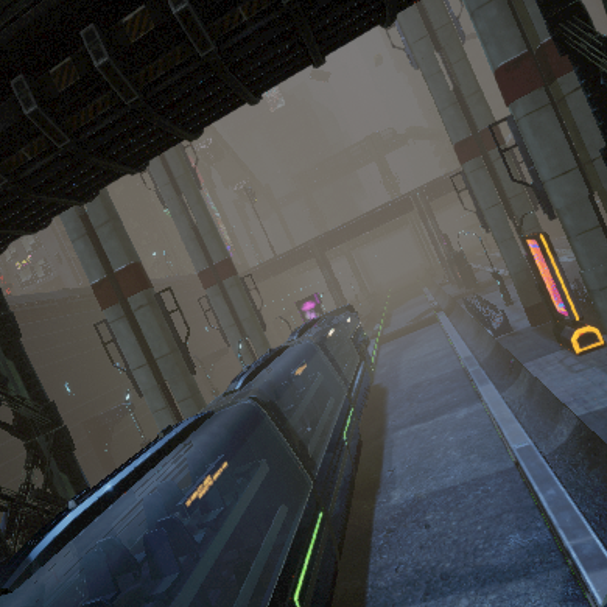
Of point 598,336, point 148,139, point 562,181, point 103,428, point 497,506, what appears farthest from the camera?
point 103,428

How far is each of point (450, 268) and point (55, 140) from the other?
2001 inches

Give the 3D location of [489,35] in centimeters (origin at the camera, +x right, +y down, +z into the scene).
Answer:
(538, -780, 1519)

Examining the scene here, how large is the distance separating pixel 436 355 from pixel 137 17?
3062 cm

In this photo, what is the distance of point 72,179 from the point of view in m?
9.01

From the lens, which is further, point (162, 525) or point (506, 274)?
point (506, 274)

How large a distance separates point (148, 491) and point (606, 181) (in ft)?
84.3

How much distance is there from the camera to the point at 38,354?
96.9ft

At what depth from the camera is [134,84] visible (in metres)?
7.35

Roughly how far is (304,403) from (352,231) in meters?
47.7

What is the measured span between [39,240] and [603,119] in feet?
182

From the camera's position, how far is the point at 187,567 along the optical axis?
7988mm

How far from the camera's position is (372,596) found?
12331 millimetres

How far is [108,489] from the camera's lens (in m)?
7.32

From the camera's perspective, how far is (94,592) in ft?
24.6

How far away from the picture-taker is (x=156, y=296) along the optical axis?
18.6 m

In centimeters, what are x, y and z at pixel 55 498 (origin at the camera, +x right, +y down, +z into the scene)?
(-548, 432, 1052)

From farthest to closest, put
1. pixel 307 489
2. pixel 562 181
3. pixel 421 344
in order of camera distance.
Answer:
1. pixel 421 344
2. pixel 562 181
3. pixel 307 489

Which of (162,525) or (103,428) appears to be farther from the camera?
(103,428)

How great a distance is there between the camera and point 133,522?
22.9m

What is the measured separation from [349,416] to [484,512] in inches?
250

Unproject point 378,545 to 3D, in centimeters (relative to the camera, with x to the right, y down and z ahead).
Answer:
(218, 713, 1448)
